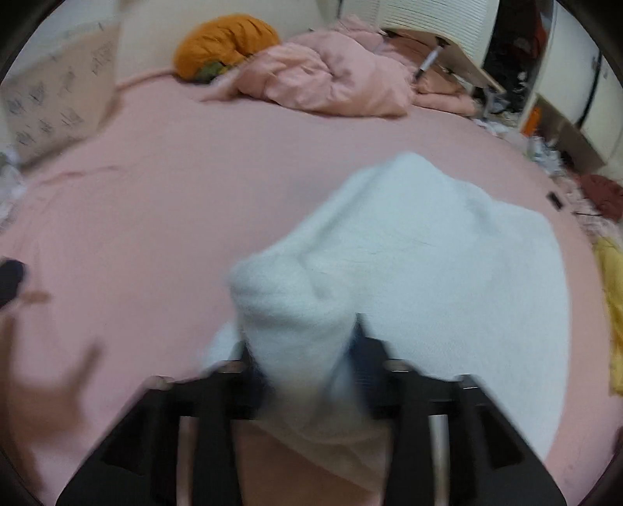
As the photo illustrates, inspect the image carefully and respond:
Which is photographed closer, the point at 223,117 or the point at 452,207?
the point at 452,207

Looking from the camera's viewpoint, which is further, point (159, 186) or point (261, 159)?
point (261, 159)

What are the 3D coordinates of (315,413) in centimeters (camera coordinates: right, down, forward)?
(0.2, 5.6, 7.6)

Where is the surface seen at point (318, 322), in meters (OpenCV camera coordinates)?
(0.003, 0.020, 0.075)

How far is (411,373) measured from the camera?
0.065 metres

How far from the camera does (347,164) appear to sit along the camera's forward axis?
0.289 meters

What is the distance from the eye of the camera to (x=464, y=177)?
343 millimetres

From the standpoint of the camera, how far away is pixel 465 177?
346 millimetres

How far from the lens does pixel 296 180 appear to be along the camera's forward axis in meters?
0.251

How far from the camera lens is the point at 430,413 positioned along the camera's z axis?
49mm

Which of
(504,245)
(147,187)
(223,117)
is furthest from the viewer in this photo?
(223,117)

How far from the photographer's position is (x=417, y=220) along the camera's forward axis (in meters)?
0.131

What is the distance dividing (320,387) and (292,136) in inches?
13.25

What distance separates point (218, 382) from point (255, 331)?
2.2 centimetres

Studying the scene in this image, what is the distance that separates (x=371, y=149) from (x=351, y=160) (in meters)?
0.062

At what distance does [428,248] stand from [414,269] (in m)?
0.019

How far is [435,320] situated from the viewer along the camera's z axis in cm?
9.4
